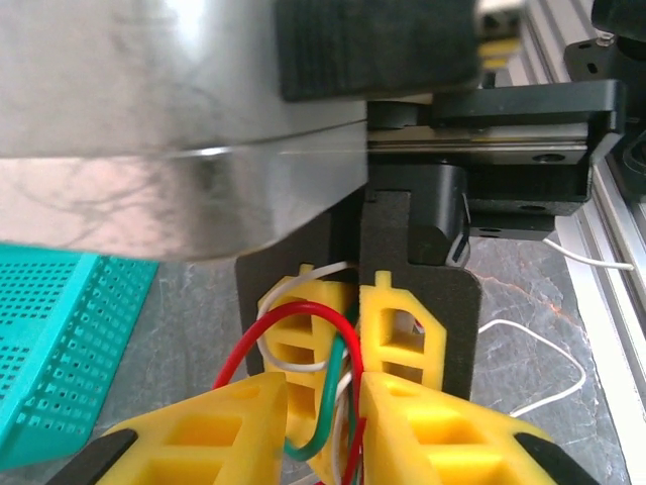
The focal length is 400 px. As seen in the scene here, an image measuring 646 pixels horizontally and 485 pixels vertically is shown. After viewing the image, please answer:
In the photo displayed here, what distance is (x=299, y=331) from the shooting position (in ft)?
0.322

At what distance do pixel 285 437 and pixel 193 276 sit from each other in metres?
0.318

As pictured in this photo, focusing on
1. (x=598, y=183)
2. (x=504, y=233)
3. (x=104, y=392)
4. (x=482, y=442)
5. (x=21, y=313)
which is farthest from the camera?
(x=21, y=313)

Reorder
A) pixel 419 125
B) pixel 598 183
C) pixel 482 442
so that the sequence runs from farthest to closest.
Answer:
pixel 598 183 → pixel 419 125 → pixel 482 442

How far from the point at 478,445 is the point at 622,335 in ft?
0.860

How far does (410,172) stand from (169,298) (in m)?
0.352

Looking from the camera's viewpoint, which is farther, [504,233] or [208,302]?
[208,302]

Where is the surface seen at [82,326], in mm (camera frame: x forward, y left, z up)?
(301, 180, -64)

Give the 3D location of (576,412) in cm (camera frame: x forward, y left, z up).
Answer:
(24.3, -16.0, -10.4)

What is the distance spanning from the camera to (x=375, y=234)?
84mm

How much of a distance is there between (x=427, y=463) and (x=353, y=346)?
1.42 inches

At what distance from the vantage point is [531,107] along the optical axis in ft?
0.253

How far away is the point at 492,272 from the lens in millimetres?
306

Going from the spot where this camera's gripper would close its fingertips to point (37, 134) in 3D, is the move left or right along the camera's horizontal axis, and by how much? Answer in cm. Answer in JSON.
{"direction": "left", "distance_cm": 2.8}

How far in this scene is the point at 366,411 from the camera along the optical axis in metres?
0.086

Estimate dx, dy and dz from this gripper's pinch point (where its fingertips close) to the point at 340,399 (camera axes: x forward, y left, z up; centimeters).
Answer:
(0.5, -0.4, -0.4)

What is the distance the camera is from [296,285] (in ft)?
0.303

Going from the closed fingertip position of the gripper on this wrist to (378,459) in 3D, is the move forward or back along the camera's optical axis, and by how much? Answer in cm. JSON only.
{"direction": "back", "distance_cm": 2.1}

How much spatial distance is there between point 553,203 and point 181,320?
1.103 ft

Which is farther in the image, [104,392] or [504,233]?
[104,392]

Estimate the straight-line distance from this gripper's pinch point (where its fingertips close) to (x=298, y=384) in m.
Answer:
0.011

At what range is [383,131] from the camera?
0.298 ft

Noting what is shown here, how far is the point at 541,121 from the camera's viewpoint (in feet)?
0.261

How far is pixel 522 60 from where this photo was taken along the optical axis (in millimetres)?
421

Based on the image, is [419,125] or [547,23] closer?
[419,125]

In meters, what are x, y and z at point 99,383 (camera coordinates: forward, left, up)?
(0.329, 0.183, -0.117)
